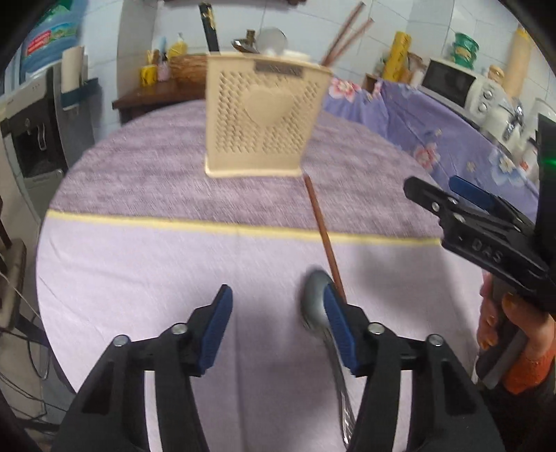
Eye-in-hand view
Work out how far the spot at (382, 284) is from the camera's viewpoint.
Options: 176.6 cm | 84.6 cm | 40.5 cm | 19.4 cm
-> 19.4 cm
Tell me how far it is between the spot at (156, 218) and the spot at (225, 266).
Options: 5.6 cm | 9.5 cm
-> 9.5 cm
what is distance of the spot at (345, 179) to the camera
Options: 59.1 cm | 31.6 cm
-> 31.6 cm
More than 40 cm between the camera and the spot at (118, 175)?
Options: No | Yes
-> No
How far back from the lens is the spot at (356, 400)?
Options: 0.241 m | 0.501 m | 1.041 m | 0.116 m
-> 0.116 m
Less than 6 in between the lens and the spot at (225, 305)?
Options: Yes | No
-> Yes
